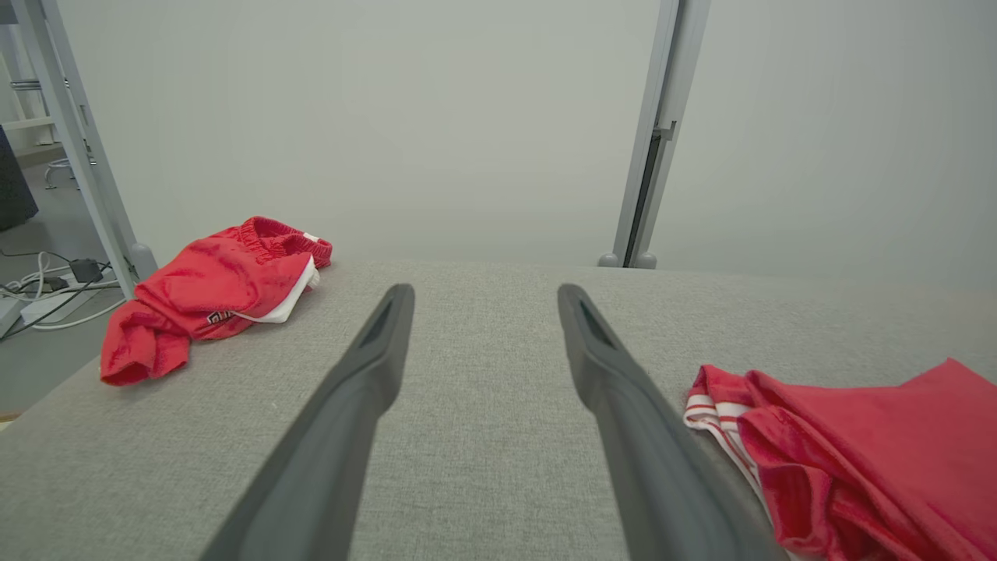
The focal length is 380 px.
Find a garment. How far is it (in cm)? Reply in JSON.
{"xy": [234, 283], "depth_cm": 32.6}
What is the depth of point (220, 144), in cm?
69.7
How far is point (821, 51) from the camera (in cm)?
60.8
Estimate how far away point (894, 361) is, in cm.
29.8
